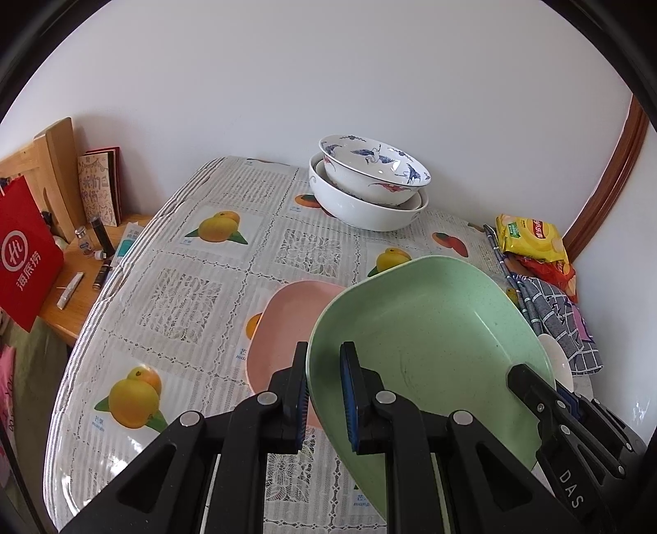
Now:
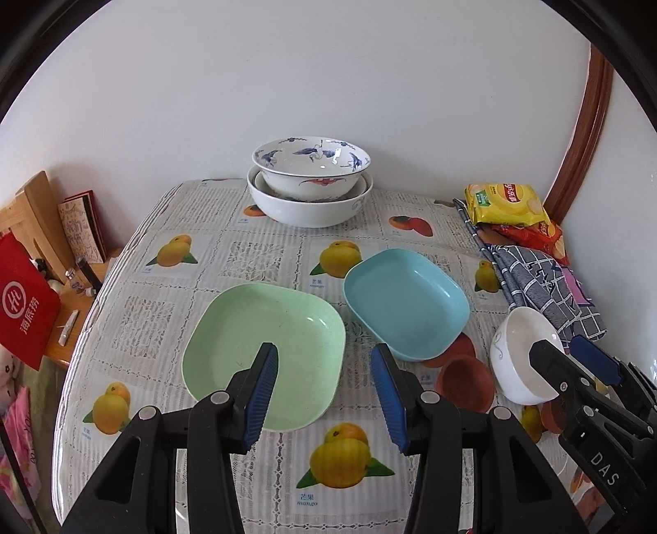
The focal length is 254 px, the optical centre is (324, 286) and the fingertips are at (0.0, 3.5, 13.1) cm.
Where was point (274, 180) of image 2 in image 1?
[340, 174]
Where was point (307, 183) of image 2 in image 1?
[377, 186]
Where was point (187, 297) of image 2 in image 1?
[236, 279]
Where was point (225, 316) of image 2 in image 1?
[290, 309]
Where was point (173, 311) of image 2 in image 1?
[220, 292]
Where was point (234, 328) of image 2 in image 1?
[297, 322]
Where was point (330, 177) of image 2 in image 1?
[400, 185]
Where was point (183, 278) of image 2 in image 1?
[232, 257]
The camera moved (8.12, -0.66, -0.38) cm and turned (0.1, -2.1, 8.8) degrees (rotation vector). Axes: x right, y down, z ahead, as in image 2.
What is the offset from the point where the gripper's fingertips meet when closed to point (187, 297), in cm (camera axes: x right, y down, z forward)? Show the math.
Match in image 1: (236, 279)
Lens distortion: too large to triangulate
Depth ≈ 27.9 cm
Right of the camera ≈ -16.9 cm
Down from the camera ≈ 1.4 cm
Offset = (right, down, depth) − fingertips = (-16.9, 1.4, 27.9) − (0.0, 3.5, 13.1) = (-16.9, -2.1, 14.8) cm
Is that point where the fingertips would close? no
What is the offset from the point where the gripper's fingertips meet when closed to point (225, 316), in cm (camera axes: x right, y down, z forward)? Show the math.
Match in image 1: (290, 309)
Lens distortion: small
Without the rotation = (290, 309) rotated by (-0.1, 2.1, -8.8) degrees = (303, 314)
Shift in x = 303 − 225 = 78 px
Pixels from centre = 303 − 324 = -21 px
Depth = (focal length × move right − pixels from centre × move ahead) ÷ shift = (254 × 8.12 − (-21) × (-0.38)) ÷ 78 = (2062.48 − 7.98) ÷ 78 = 2054.5 ÷ 78 = 26.3 cm
Right of the camera ≈ -11.0 cm
Down from the camera ≈ 3.3 cm
Offset = (right, down, depth) − fingertips = (-11.0, 3.3, 26.3) − (0.0, 3.5, 13.1) = (-11.0, -0.2, 13.2) cm
Is that point where the fingertips would close? no
